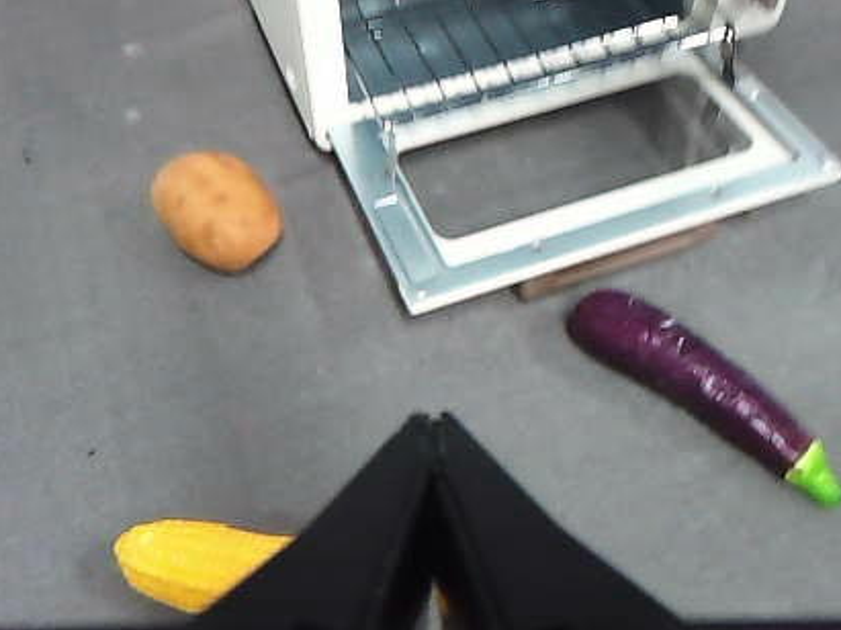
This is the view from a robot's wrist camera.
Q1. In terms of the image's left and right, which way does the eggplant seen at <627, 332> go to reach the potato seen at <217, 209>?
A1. Left

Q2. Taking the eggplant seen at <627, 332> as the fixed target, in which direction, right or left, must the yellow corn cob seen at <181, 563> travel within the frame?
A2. Right

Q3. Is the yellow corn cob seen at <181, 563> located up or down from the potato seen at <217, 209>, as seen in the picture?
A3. Down

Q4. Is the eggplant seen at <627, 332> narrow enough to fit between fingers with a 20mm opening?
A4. Nope

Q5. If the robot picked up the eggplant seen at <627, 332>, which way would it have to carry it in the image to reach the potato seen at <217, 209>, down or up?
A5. Up

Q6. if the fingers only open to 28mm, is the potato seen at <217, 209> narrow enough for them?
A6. Nope

